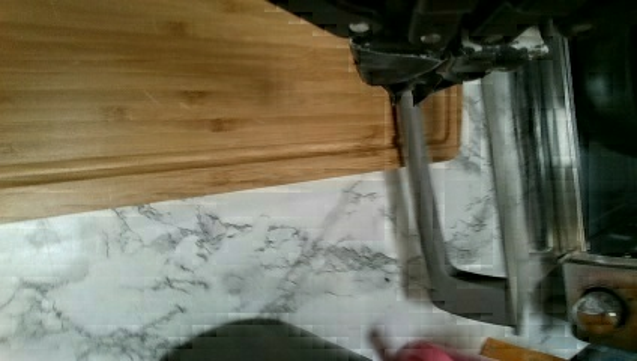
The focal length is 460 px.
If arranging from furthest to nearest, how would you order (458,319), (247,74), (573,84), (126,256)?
(573,84)
(458,319)
(247,74)
(126,256)

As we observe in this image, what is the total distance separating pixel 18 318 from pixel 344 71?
225mm

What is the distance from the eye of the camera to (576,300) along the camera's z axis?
429 millimetres

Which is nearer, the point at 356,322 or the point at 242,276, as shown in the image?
the point at 242,276

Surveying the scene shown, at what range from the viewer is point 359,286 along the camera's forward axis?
332mm

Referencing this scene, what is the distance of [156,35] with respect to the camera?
0.237 m

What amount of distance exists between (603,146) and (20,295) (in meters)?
0.483

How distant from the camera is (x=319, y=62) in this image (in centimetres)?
29.6

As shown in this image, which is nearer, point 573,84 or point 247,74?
point 247,74

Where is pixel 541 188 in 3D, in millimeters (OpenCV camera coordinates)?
(207, 12, 446)

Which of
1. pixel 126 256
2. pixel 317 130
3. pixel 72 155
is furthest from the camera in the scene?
pixel 317 130

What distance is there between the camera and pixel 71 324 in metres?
0.222

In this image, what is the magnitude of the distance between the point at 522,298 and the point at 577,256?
16.4cm

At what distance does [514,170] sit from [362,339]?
0.773 feet

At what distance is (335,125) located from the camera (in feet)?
0.990

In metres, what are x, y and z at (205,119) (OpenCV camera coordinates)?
(-0.065, -0.030, 0.250)

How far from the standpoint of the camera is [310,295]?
12.03 inches

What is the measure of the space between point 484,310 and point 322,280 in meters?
0.111

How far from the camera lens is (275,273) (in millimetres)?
291

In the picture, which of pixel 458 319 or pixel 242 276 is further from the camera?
pixel 458 319

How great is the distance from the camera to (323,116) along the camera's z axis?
0.297 metres

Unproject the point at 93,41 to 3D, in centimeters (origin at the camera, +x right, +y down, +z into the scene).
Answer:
(-10.9, -6.3, 21.9)

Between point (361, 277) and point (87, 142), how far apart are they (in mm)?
200
